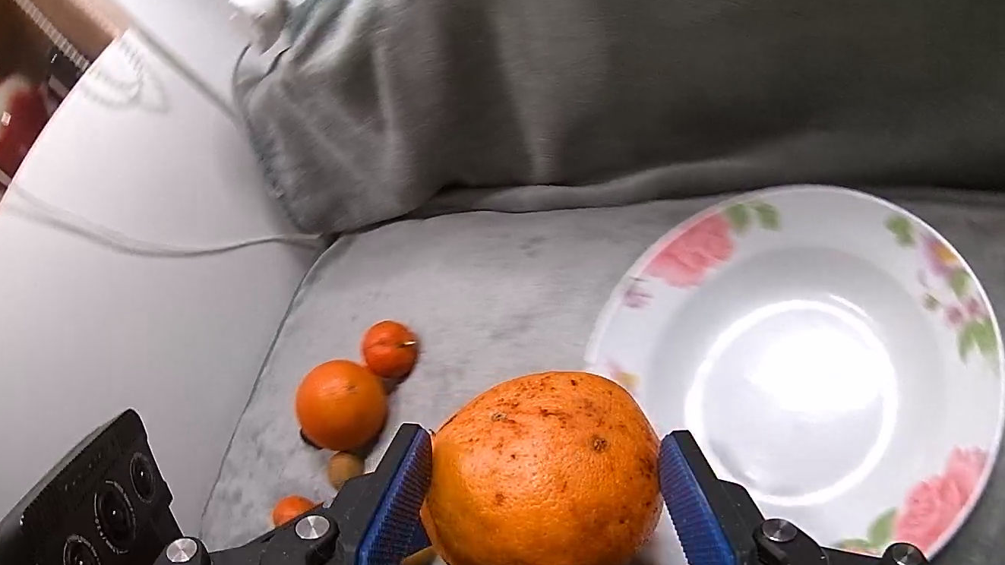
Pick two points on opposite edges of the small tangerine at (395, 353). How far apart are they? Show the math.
Real span ≈ 4.4 cm
Endpoints: (367, 329), (413, 369)
Span in the image = √((413 - 367)² + (369 - 329)²) = 61 px
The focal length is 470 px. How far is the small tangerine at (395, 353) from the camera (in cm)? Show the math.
Depth = focal length × real span / span in the image = 470 × 4.4 / 61 = 33.9 cm
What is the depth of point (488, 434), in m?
0.119
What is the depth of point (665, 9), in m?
0.166
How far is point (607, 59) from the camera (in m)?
0.203
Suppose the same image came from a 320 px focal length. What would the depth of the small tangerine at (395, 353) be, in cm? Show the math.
Depth = focal length × real span / span in the image = 320 × 4.4 / 61 = 23.1 cm
